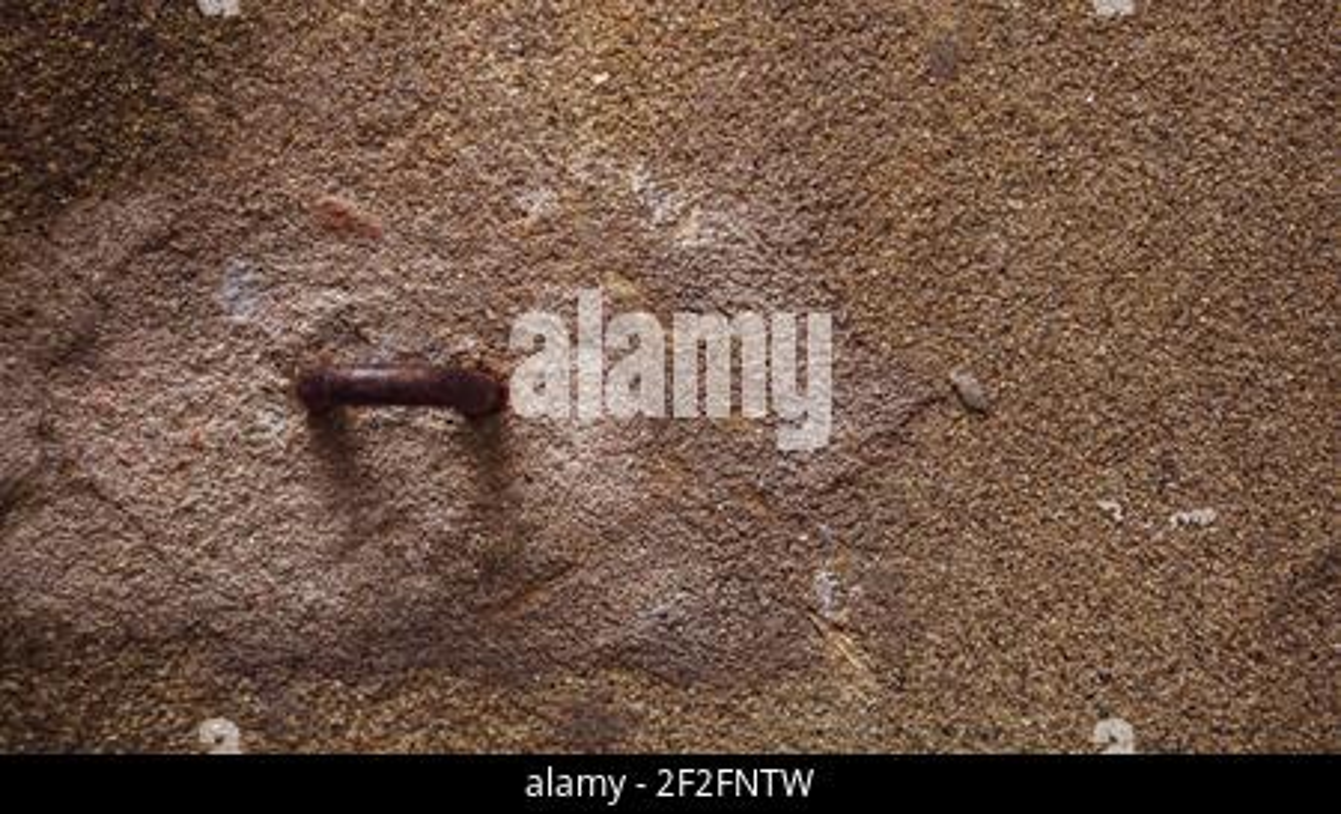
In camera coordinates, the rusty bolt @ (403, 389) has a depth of 41.3 inches.
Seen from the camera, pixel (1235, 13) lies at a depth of 42.5 inches.
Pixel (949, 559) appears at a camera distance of 43.3 inches.
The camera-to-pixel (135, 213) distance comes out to 42.7 inches.
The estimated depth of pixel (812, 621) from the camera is 43.4 inches.
